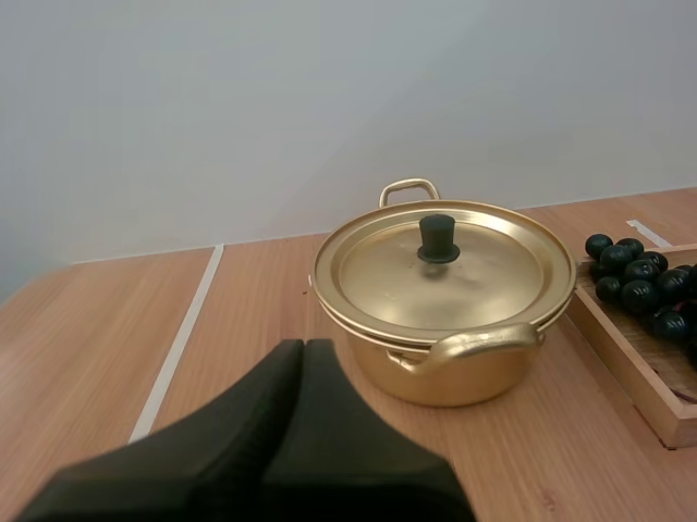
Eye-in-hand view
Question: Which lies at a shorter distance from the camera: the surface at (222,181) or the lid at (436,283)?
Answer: The lid at (436,283).

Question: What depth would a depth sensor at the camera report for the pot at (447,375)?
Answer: About 23.8 centimetres.

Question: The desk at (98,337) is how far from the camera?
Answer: About 37.6 centimetres.

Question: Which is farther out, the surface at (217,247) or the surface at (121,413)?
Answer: The surface at (217,247).

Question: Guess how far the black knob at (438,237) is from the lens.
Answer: About 27.1 centimetres.

